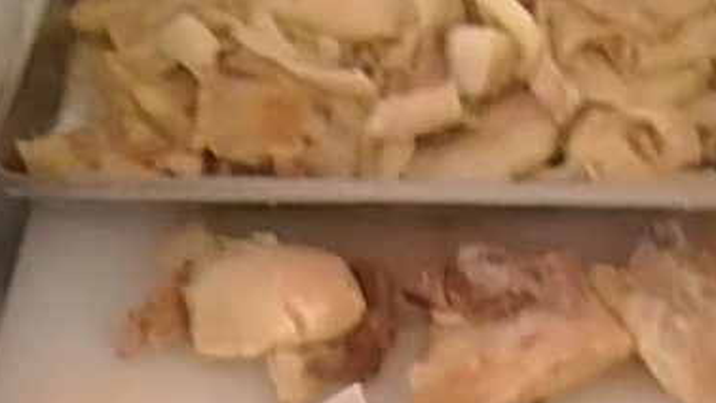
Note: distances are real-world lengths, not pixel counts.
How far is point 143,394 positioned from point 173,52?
19.4cm

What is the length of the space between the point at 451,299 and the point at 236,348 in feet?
0.36

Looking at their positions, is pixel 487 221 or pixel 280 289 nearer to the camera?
pixel 280 289

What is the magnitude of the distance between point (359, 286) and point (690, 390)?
169mm

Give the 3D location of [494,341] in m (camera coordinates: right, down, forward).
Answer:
(0.068, 0.069, 0.578)

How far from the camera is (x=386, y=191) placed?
2.024ft

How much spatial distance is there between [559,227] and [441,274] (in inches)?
3.19

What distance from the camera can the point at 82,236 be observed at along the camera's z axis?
63.4 cm

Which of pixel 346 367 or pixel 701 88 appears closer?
pixel 346 367

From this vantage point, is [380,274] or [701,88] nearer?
[380,274]

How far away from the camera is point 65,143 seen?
0.65 meters

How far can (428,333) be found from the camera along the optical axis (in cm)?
59.9

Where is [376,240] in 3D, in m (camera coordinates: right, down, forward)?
(0.011, 0.021, 0.639)

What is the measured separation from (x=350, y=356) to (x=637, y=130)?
219mm

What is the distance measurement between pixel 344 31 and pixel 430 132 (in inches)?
4.06

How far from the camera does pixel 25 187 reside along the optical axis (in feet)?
2.05

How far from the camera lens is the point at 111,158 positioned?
0.63 meters

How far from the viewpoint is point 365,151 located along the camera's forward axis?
63.7 cm

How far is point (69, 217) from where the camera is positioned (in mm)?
637

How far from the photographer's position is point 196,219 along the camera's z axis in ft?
2.10

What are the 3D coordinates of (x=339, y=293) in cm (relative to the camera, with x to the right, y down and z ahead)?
(-0.9, 4.5, 57.2)
